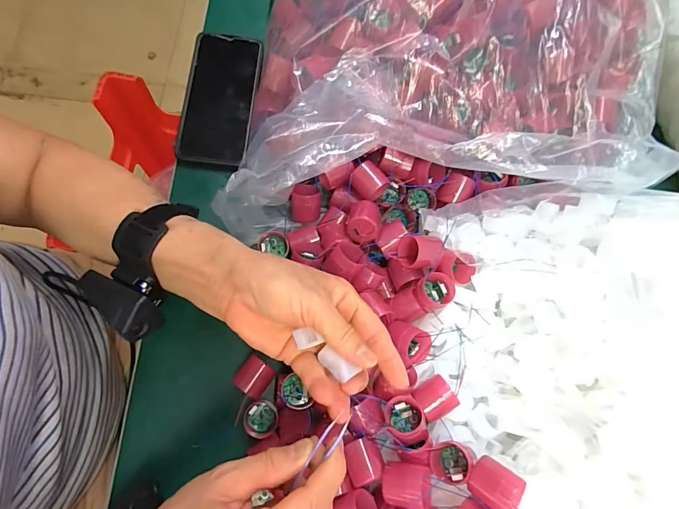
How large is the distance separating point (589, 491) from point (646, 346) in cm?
12.0

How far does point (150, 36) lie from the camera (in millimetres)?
1308

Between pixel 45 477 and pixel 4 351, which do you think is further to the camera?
pixel 45 477

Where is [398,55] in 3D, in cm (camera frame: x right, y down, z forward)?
(4.9, -17.0, 33.6)

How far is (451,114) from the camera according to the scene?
0.346 m

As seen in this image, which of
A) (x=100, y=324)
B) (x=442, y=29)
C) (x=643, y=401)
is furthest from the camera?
(x=100, y=324)

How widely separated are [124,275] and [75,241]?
5.7 centimetres

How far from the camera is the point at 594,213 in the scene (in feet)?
1.161

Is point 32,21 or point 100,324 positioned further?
point 32,21

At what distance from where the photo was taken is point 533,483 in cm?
30.6

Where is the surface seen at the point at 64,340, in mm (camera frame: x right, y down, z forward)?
(-262, 81, 351)

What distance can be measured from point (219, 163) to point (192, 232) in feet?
0.499

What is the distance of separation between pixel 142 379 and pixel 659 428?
0.423m

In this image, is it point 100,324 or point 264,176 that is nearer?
point 264,176

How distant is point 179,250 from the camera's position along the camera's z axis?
10.68 inches

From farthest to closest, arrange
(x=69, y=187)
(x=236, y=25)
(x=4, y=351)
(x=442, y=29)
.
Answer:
(x=236, y=25), (x=442, y=29), (x=69, y=187), (x=4, y=351)

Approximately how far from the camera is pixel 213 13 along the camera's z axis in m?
0.480

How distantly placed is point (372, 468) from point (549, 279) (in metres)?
0.213

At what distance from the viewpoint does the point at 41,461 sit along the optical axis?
30.0 cm

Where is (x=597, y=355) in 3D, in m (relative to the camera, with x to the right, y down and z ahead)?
(0.207, 0.082, 0.332)

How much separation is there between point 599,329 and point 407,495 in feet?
0.665

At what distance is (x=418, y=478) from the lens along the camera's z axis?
28.7 cm

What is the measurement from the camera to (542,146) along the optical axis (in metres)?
0.307
